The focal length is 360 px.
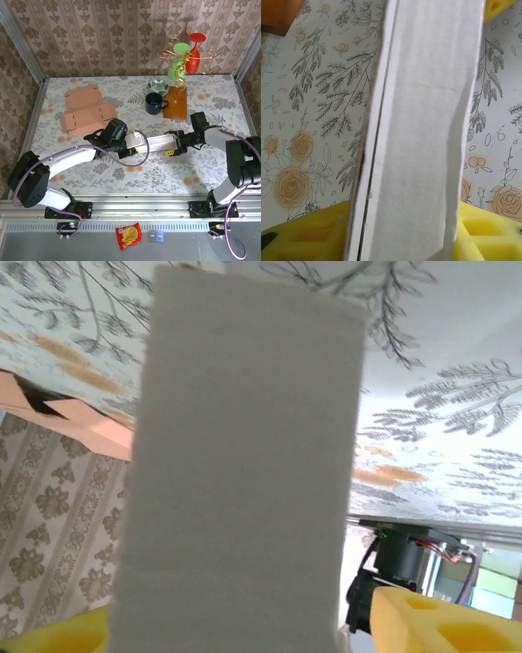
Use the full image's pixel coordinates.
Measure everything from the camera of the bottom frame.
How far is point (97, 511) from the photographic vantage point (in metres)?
0.773

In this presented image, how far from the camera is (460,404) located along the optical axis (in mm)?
107

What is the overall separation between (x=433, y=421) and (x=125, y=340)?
122 mm

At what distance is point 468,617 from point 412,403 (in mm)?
69

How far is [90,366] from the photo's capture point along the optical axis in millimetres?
203

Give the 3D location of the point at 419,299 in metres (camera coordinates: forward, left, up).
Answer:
(0.072, -0.031, 0.031)

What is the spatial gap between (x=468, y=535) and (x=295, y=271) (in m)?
0.386

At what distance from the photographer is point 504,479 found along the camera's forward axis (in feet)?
0.528

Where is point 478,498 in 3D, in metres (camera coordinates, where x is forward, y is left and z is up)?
(0.213, -0.130, -0.025)

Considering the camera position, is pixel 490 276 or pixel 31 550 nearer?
pixel 490 276

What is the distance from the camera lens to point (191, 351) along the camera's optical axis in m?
0.051

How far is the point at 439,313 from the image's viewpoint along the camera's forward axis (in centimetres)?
7.4

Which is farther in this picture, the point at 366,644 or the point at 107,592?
the point at 107,592

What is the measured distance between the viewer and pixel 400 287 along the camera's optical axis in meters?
0.070

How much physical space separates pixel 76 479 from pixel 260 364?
2.707 feet

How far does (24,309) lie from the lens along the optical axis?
15.0cm

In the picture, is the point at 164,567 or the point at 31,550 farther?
the point at 31,550

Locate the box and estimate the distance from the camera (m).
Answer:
(247,485), 0.052 m
